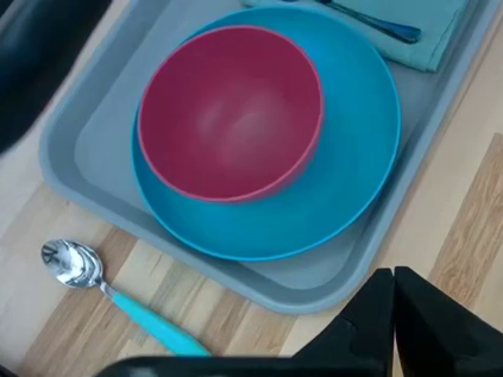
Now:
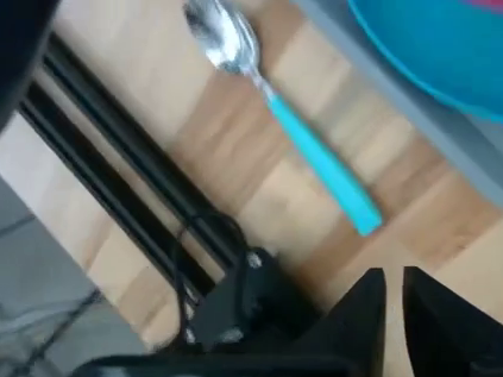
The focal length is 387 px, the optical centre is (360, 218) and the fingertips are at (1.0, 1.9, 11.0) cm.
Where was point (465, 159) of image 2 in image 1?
[255, 293]
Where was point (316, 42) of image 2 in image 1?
[147, 251]
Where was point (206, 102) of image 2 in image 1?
[58, 315]
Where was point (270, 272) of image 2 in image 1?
out of view
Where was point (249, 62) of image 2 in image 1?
[94, 275]
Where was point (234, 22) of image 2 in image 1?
[80, 252]
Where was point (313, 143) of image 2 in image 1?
[152, 318]
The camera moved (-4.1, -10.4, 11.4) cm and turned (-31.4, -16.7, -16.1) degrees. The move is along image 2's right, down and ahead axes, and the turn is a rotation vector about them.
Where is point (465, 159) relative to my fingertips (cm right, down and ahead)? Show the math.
In image 1: (255, 293)
Lens distortion: small
Without the rotation = (255, 293) rotated by (31.4, 16.7, 16.1) degrees = (383, 59)
Parallax in y = 59 - 159 = -100 px
Pixels from centre = 59 - 218 = -159 px
Depth = (focal length * move down - pixels from centre * move ahead) / parallax = (387 * (-10.4) - (-159) * 11.4) / (-100) = (-4024.8 - (-1812.6)) / (-100) = -2212.2 / (-100) = 22.1 cm
Right of the camera = (x - centre x) * depth / focal length = (465 - 360) * 22.1 / 387 = 6.0 cm
Down from the camera = (y - centre y) * depth / focal length = (159 - 218) * 22.1 / 387 = -3.4 cm
Offset = (right, down, depth) - fingertips = (6.0, -3.4, 22.1) - (1.0, 1.9, 11.0) = (5.0, -5.3, 11.1) cm
Between the fingers? no
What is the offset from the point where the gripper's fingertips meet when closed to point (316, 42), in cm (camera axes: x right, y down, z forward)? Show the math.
In image 1: (147, 251)
Lens distortion: small
Without the rotation = (147, 251) rotated by (31.4, 16.7, 16.1) degrees = (288, -15)
Parallax in y = -15 - 42 = -57 px
Pixels from centre = -15 - 218 = -233 px
Depth = (focal length * move down - pixels from centre * move ahead) / parallax = (387 * (-10.4) - (-233) * 11.4) / (-57) = (-4024.8 - (-2656.2)) / (-57) = -1368.6 / (-57) = 24.0 cm
Right of the camera = (x - centre x) * depth / focal length = (316 - 360) * 24.0 / 387 = -2.7 cm
Down from the camera = (y - centre y) * depth / focal length = (42 - 218) * 24.0 / 387 = -10.9 cm
Offset = (right, down, depth) - fingertips = (-2.7, -10.9, 24.0) - (1.0, 1.9, 11.0) = (-3.7, -12.8, 13.0) cm
Between the fingers? no
